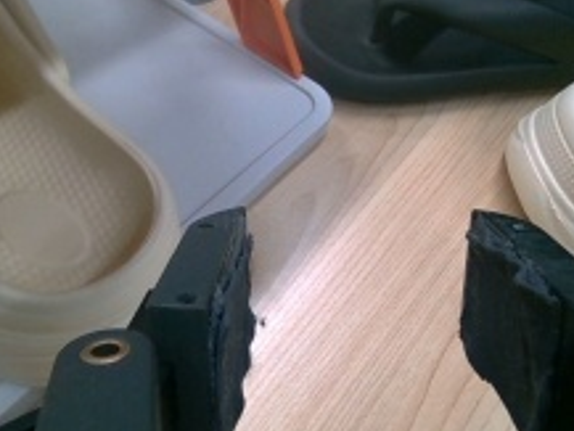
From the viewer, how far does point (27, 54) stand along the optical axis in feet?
0.693

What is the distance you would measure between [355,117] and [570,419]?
0.269 meters

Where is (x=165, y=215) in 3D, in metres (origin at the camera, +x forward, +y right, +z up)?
(0.191, -0.040, 0.000)

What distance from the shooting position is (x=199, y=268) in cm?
8.6

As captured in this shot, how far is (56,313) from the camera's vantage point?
169 millimetres

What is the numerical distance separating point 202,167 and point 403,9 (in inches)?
5.93

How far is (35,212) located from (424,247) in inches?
6.98

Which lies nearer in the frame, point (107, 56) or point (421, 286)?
point (421, 286)

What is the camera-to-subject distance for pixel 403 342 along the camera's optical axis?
0.251 m

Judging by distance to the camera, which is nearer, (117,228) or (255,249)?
(117,228)

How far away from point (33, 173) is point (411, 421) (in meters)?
0.177

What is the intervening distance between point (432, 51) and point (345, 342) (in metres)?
0.191

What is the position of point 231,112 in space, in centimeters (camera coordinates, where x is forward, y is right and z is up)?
(30.0, -2.8, 5.3)

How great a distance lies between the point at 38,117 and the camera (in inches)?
8.77

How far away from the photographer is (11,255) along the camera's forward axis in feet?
0.644

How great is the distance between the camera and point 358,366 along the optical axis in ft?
0.788

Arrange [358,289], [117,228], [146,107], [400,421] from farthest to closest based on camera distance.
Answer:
[146,107], [358,289], [400,421], [117,228]

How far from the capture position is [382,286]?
267mm

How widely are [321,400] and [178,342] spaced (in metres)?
0.165

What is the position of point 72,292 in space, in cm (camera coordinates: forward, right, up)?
(16.9, -6.3, -2.3)

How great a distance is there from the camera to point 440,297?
0.269m

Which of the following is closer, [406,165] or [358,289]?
[358,289]

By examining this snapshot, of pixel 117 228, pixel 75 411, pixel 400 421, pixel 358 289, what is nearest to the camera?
pixel 75 411
